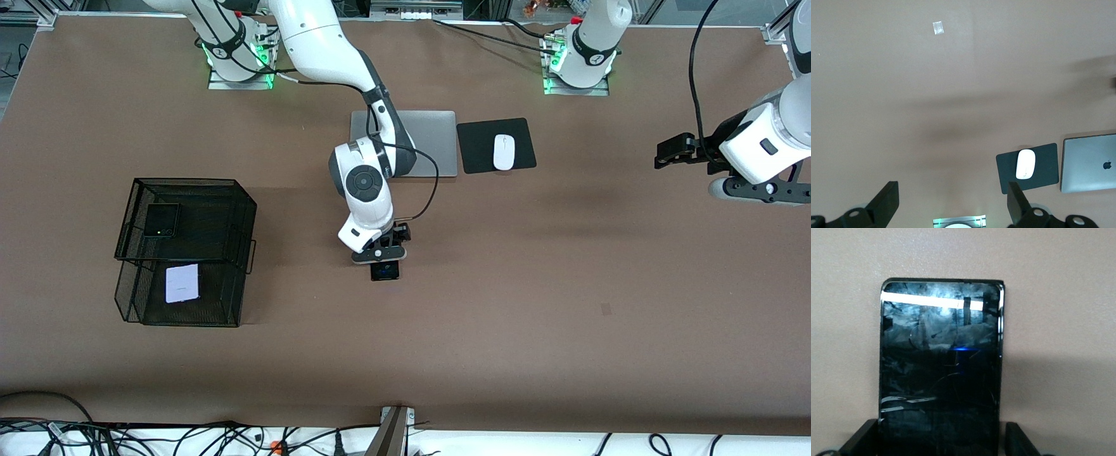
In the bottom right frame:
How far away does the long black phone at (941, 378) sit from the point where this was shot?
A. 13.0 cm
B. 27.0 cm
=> A
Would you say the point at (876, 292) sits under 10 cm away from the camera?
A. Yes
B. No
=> B
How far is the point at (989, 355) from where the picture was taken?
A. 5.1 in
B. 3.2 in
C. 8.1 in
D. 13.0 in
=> A
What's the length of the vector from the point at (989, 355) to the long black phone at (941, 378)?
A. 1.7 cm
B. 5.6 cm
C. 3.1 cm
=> C
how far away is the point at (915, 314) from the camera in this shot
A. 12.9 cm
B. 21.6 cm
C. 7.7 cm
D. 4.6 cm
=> A
